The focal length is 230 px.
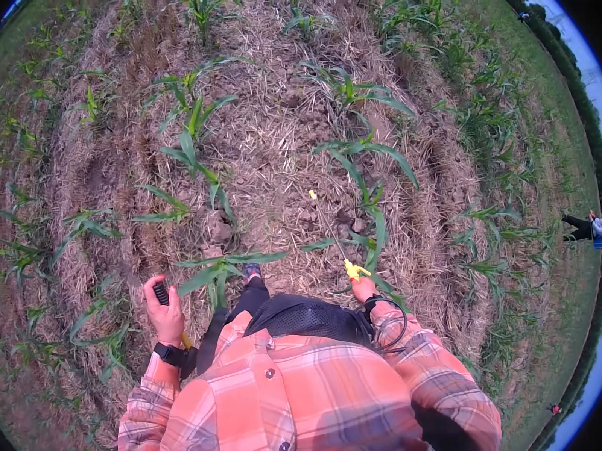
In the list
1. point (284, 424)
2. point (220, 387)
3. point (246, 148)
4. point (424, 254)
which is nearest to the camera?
point (284, 424)

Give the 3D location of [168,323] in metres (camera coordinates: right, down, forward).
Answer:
(-0.228, 0.171, 0.327)

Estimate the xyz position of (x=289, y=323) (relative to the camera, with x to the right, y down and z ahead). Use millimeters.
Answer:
(-17, 155, 344)

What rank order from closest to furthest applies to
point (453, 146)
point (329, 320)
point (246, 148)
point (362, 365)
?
point (362, 365)
point (329, 320)
point (246, 148)
point (453, 146)

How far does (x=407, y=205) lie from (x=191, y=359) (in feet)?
4.662

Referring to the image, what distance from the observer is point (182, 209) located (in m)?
0.994

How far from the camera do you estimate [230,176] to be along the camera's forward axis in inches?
46.79

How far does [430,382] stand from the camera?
194 mm

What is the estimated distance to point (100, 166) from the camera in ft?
3.374

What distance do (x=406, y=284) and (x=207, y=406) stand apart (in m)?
1.412

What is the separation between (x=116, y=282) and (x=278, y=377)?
1.393 m

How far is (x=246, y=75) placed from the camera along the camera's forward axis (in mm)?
1216

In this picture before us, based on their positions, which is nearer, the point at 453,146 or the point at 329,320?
the point at 329,320

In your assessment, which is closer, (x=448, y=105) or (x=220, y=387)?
(x=220, y=387)

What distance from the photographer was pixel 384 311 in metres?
0.466

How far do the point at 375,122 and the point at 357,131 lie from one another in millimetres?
193

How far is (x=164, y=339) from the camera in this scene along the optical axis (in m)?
0.320

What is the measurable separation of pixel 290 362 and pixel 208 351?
0.789 feet

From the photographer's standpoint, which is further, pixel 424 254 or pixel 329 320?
pixel 424 254

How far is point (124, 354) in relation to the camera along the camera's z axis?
95.1cm

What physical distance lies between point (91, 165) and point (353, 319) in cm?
160.2

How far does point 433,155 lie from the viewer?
1.403 meters

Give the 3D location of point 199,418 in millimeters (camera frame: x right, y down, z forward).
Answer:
(-94, 188, 149)
